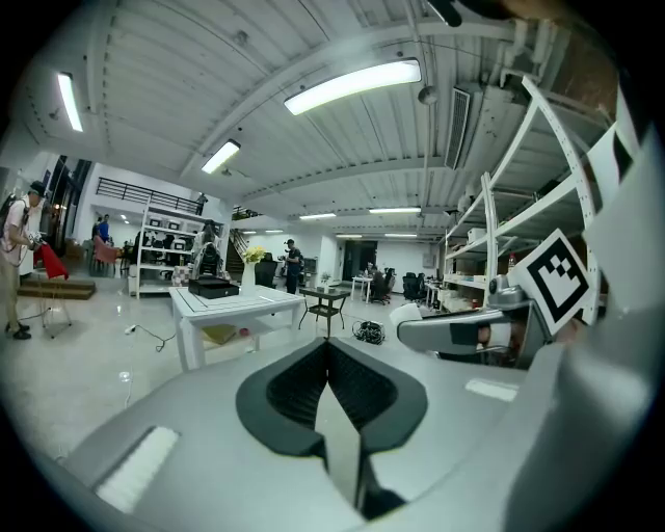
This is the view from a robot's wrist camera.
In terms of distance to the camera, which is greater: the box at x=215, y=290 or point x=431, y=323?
The box at x=215, y=290.
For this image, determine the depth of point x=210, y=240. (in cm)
I'd say 182.9 cm.
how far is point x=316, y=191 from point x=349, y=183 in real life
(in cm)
~97.0 cm
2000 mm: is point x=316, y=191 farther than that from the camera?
yes
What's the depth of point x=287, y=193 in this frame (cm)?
Approximately 404.6 cm.
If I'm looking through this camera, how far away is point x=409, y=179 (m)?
2.698 m, roughly.
